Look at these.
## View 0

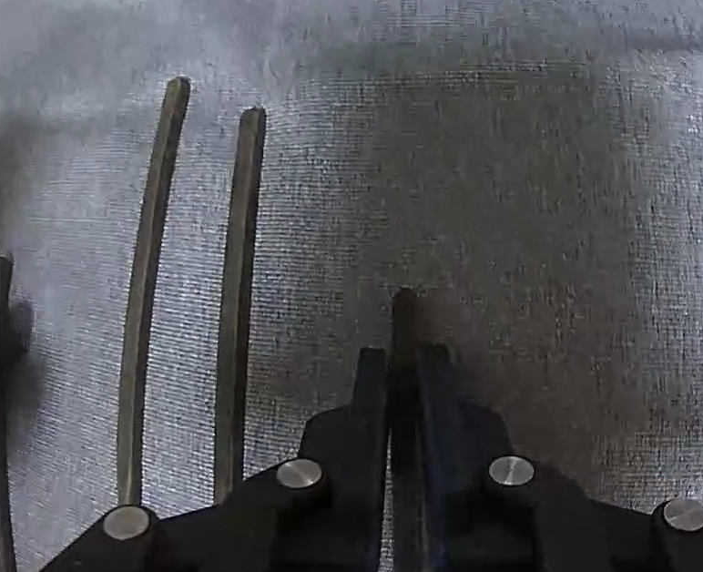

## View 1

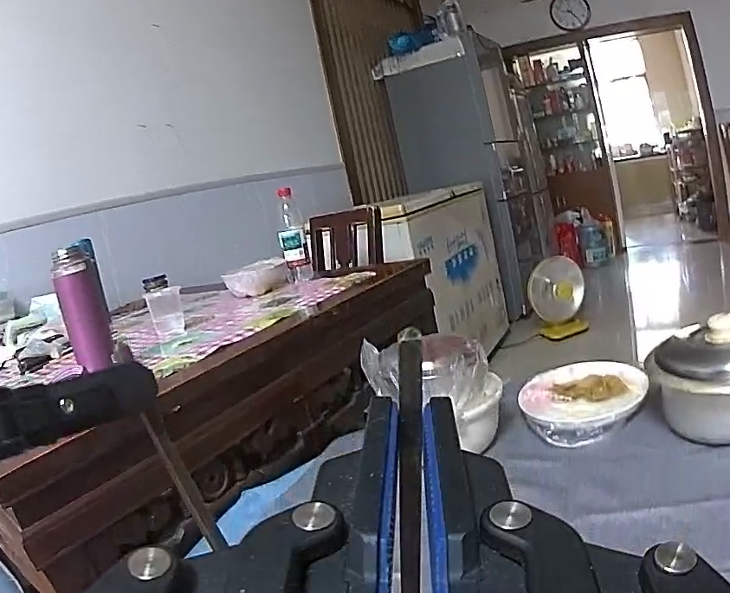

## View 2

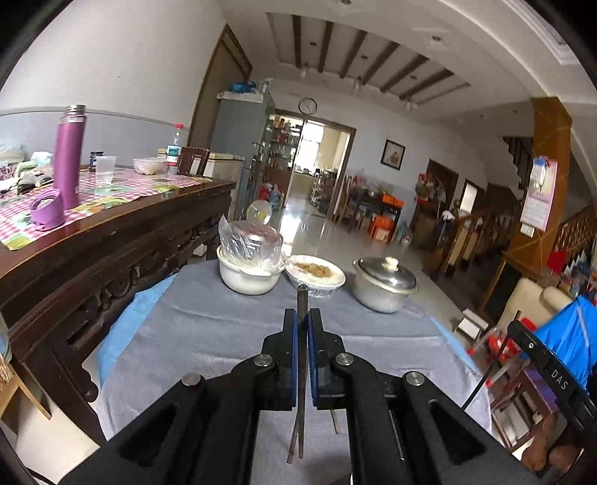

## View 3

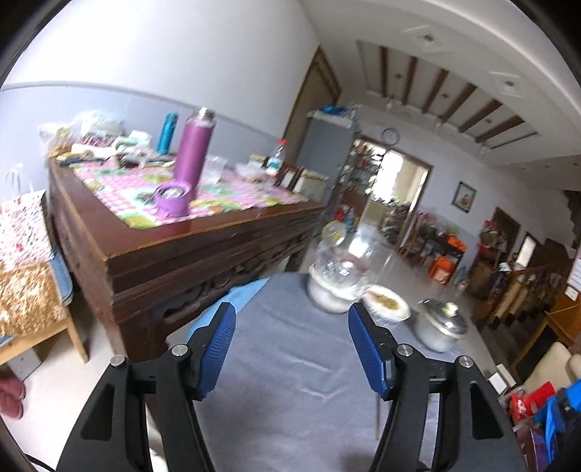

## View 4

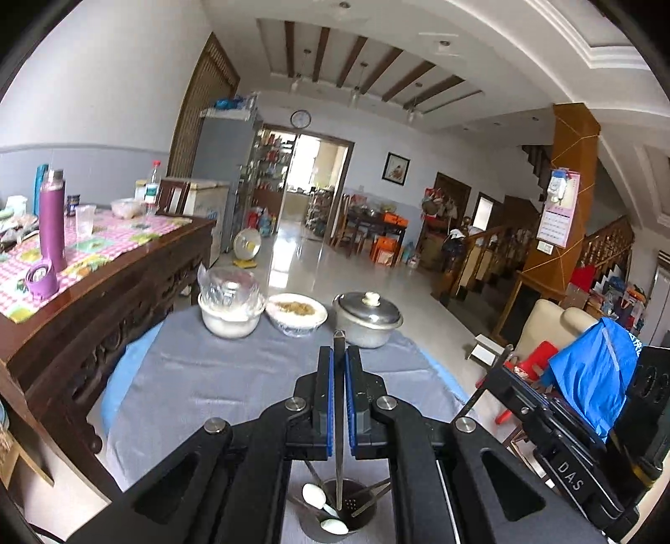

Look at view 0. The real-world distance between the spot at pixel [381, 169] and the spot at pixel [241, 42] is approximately 2.5 in.
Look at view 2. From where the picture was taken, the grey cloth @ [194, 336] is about 14.6 in away.
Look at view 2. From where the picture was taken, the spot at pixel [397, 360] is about 17.1 in away.
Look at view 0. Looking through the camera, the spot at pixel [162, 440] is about 5.2 in away.
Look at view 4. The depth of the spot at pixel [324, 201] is 191.3 in.
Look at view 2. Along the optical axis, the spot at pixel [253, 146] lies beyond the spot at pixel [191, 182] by 74.9 in.
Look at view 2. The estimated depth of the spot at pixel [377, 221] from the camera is 161.8 in.
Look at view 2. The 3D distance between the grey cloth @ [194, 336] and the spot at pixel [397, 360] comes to 16.6 in.
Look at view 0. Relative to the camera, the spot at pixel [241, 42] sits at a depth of 6.0 in.
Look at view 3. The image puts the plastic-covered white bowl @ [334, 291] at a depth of 21.7 in.
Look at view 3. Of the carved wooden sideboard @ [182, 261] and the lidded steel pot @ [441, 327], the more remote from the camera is the lidded steel pot.
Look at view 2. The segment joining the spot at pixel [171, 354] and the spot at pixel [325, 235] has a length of 127.8 in.
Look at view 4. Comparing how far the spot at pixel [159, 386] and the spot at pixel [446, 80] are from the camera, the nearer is the spot at pixel [159, 386].
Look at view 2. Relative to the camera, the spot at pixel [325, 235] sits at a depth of 136.3 in.
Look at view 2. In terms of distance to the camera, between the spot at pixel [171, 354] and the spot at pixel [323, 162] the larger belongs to the spot at pixel [323, 162].
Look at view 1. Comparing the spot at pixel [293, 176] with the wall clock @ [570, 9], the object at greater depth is the wall clock @ [570, 9].
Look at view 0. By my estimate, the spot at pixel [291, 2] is 6.0 in from the camera.
